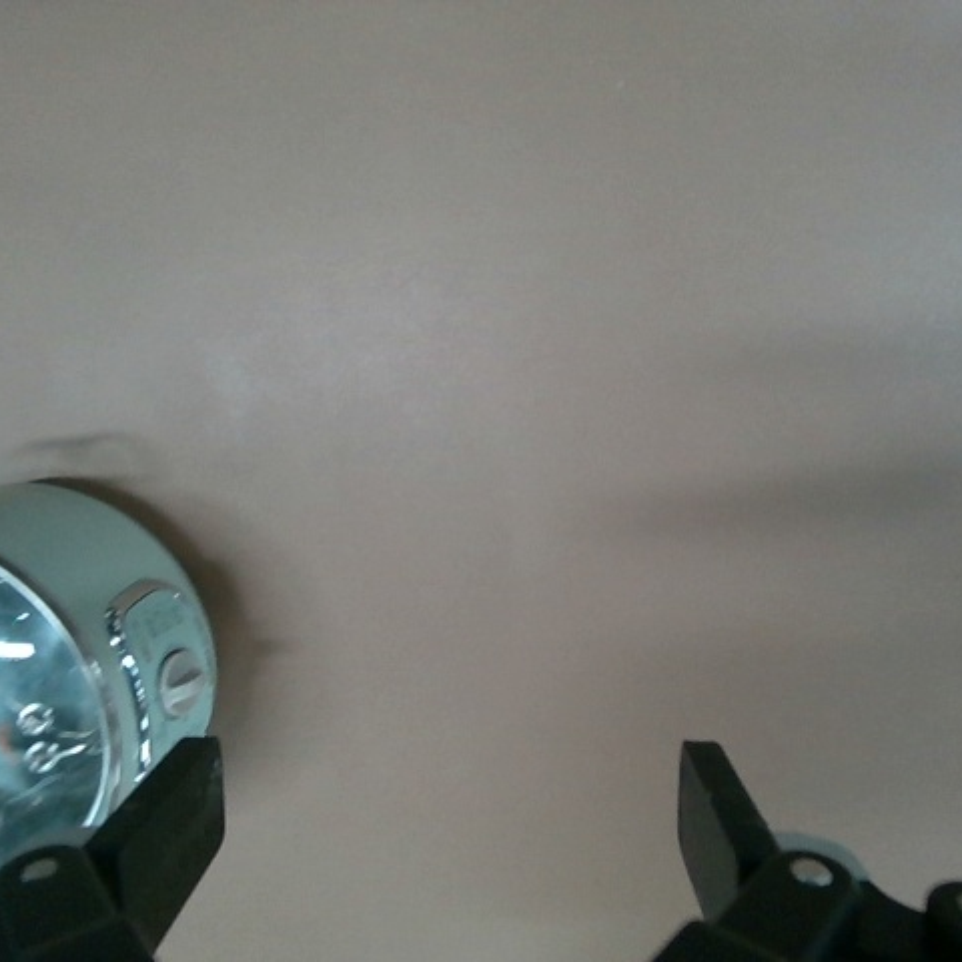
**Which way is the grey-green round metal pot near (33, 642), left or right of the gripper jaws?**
left

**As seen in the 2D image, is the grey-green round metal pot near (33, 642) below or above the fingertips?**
above

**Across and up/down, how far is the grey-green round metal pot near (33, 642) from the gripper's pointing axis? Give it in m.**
0.291m to the left; 0.065m down

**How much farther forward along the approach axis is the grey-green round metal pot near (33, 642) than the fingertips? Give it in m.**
approximately 0.328m

